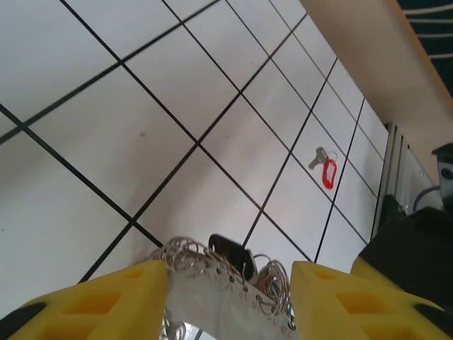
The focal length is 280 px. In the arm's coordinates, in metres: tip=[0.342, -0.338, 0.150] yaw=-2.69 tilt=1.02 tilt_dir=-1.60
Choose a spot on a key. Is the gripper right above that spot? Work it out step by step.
Key: at (321, 157)
Where the gripper would land: (109, 280)
Offset right in the picture ≈ 0.271 m
Offset up in the picture ≈ 0.170 m
Picture right, in the arm's axes = (cos(yaw), sin(yaw)) = (cos(-2.69), sin(-2.69)) = (-0.900, -0.436)
Picture up, in the arm's axes = (-sin(yaw), cos(yaw)) = (0.436, -0.900)
Move = offset right × picture right + offset up × picture up = 0.271 × (-0.900, -0.436) + 0.170 × (0.436, -0.900) = (-0.170, -0.271) m
Target = tip + move = (0.342, -0.338) + (-0.170, -0.271) = (0.172, -0.609) m
Distance to move = √((-0.170)² + (-0.271)²) = 0.320 m
Lined up (within 0.02 m)? 0.320 ≥ 0.02, so no
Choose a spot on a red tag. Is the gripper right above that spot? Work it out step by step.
Red tag: at (329, 170)
Where the gripper would land: (109, 280)
Offset right in the picture ≈ 0.288 m
Offset up in the picture ≈ 0.155 m
Picture right, in the arm's axes = (cos(yaw), sin(yaw)) = (cos(-2.69), sin(-2.69)) = (-0.900, -0.436)
Picture up, in the arm's axes = (-sin(yaw), cos(yaw)) = (0.436, -0.900)
Move = offset right × picture right + offset up × picture up = 0.288 × (-0.900, -0.436) + 0.155 × (0.436, -0.900) = (-0.192, -0.265) m
Target = tip + move = (0.342, -0.338) + (-0.192, -0.265) = (0.150, -0.603) m
Distance to move = √((-0.192)² + (-0.265)²) = 0.327 m
Lined up (within 0.02 m)? 0.327 ≥ 0.02, so no
